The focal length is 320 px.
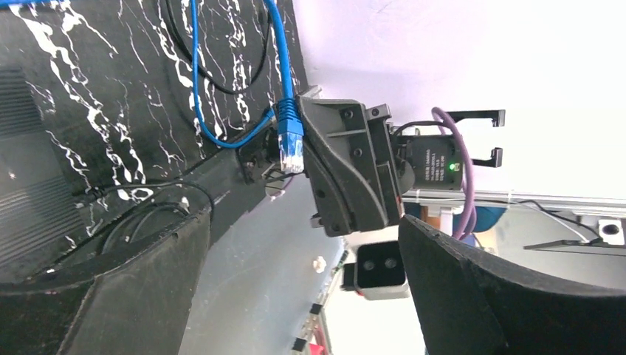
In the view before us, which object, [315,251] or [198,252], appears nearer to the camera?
[198,252]

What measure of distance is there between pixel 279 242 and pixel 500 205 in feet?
1.76

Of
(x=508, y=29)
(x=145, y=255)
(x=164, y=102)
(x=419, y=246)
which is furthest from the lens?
(x=508, y=29)

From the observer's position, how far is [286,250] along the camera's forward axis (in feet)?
2.31

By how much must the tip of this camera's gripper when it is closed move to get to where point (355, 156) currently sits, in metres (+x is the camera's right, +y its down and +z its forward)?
(0.039, -0.036, 0.096)

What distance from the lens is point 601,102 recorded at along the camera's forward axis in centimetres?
60.7

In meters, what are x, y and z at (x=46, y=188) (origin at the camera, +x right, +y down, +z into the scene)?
(-0.229, 0.007, 0.277)

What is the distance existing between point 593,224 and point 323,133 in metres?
0.81

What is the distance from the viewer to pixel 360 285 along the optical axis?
0.26 meters

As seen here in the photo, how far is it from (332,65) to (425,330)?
2.453ft

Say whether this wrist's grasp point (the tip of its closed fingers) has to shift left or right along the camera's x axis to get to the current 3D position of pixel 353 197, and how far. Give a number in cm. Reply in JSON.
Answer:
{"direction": "right", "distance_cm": 3.7}

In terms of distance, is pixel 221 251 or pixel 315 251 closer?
pixel 221 251

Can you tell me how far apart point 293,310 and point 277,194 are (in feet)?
0.96

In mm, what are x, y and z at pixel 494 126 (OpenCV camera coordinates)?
(296, -85, 501)

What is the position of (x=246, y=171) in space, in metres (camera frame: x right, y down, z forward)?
(-0.104, -0.015, 0.550)

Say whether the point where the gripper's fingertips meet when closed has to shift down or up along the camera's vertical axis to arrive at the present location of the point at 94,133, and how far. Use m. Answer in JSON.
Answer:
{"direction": "up", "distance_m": 0.065}

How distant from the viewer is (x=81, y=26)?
0.30m

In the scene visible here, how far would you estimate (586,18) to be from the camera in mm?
556

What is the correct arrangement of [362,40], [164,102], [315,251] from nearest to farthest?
[164,102] < [362,40] < [315,251]

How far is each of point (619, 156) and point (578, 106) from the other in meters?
0.14

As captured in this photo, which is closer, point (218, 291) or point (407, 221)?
point (407, 221)

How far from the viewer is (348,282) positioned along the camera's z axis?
0.27 meters

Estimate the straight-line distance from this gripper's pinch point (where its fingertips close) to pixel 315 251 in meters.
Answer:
0.72

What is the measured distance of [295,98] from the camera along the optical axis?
18.7 cm

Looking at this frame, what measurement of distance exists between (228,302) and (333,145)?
0.41m

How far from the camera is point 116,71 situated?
1.103 ft

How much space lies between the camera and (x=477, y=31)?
0.63 m
